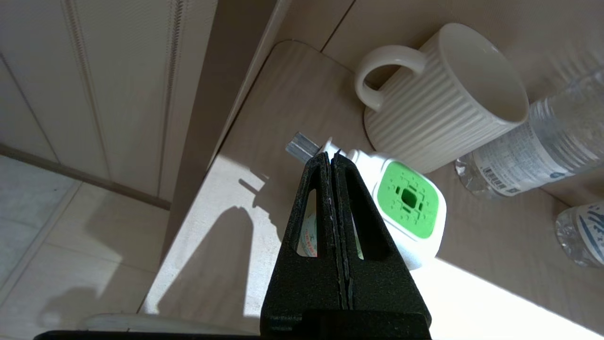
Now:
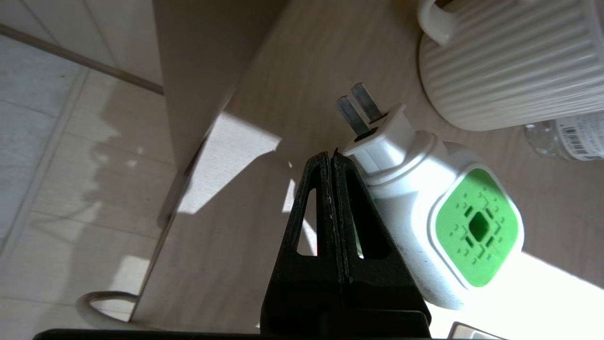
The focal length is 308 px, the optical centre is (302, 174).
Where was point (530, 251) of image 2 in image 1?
[491, 279]
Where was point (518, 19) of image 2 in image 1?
[416, 85]
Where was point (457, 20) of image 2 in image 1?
[383, 94]
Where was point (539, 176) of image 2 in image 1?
[481, 214]
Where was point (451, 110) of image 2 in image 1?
[394, 157]
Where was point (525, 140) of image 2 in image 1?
[462, 186]
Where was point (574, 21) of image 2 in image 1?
[444, 80]
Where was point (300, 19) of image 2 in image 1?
[276, 98]
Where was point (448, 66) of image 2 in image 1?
[383, 124]
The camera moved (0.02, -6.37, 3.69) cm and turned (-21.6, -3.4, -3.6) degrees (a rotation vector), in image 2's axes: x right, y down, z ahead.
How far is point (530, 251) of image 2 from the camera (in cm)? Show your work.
Same point in image 1: (491, 279)
Lens distortion: small
With the camera's turn undone = (491, 279) rotated by (21.6, 3.4, 3.6) degrees = (501, 172)
Disparity in y = 172 - 251 = -79 px
Pixels from centre = 172 - 174 = -2 px
Depth = (focal length * move down - pixels from centre * move ahead) / disparity = (308 * (-6.37) - (-2) * 3.69) / (-79) = (-1961.96 - (-7.38)) / (-79) = -1954.58 / (-79) = 24.7 cm
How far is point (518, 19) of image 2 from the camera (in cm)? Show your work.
Same point in image 1: (416, 85)
Lens distortion: small
With the camera's turn undone = (416, 85) rotated by (21.6, 3.4, 3.6) degrees = (475, -59)
Disparity in y = -59 - 19 = -78 px
Pixels from centre = -59 - 174 = -233 px
Depth = (focal length * move down - pixels from centre * move ahead) / disparity = (308 * (-6.37) - (-233) * 3.69) / (-78) = (-1961.96 - (-859.77)) / (-78) = -1102.19 / (-78) = 14.1 cm
